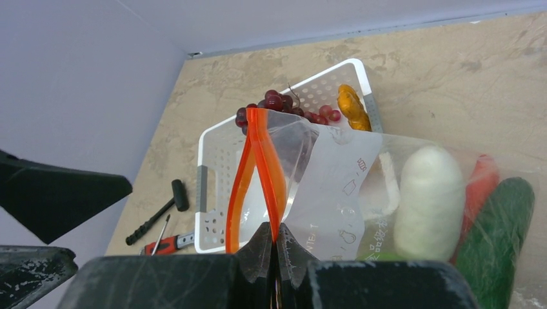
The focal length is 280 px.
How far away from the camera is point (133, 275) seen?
1.26 inches

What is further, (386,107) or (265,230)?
(386,107)

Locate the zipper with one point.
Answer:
[264, 161]

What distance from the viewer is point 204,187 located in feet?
1.501

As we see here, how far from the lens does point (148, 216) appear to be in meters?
0.650

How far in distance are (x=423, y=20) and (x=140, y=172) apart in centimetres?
71.3

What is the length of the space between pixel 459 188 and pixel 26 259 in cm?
28.2

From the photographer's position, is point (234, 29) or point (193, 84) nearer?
point (234, 29)

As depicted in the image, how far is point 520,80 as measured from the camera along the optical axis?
1.054 ft

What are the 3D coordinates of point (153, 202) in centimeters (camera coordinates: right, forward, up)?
(-29.4, 65.8, -10.5)

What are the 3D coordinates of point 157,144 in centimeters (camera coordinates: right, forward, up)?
(-32.1, 73.9, 3.6)

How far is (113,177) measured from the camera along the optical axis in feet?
0.669

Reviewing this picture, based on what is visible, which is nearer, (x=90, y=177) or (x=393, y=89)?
(x=90, y=177)

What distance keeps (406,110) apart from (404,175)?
0.565ft

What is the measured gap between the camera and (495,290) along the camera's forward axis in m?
0.216

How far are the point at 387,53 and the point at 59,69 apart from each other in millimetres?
672

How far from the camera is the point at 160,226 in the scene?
60.9 cm

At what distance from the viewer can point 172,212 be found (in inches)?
23.68
